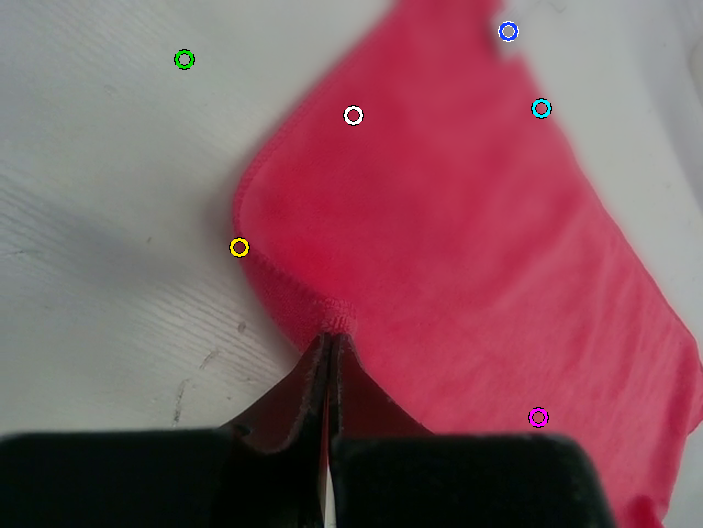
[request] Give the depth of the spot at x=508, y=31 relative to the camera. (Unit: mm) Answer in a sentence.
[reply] The estimated depth of the spot at x=508, y=31 from the camera is 243 millimetres.
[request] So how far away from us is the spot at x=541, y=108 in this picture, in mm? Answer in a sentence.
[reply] The camera sees the spot at x=541, y=108 at a depth of 270 millimetres.
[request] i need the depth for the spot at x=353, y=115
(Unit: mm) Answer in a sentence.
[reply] The z-distance from the camera to the spot at x=353, y=115 is 215 millimetres.
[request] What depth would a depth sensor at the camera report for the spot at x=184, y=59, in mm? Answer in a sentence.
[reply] The spot at x=184, y=59 is at a depth of 176 millimetres.
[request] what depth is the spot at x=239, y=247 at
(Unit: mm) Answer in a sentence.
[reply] The spot at x=239, y=247 sits 202 millimetres from the camera.
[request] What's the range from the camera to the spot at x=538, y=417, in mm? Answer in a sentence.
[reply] From where the picture was taken, the spot at x=538, y=417 is about 358 millimetres away.
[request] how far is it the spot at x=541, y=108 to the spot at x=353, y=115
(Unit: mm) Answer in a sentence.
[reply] The spot at x=353, y=115 lies at a distance from the spot at x=541, y=108 of about 133 millimetres.
